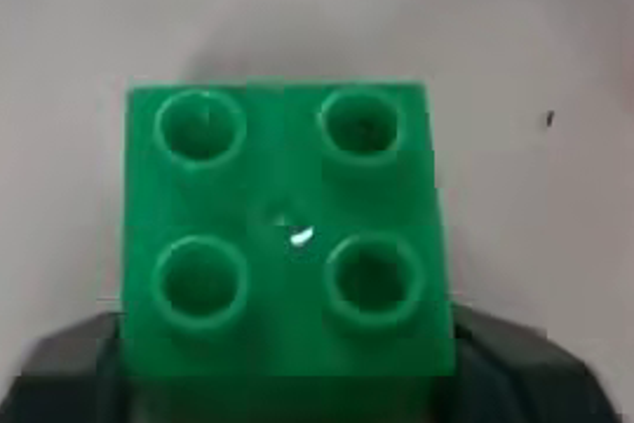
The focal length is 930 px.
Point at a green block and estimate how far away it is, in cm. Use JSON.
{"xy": [287, 231], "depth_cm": 8.7}
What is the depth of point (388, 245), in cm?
8.4
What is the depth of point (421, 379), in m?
0.083
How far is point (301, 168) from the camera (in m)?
0.089
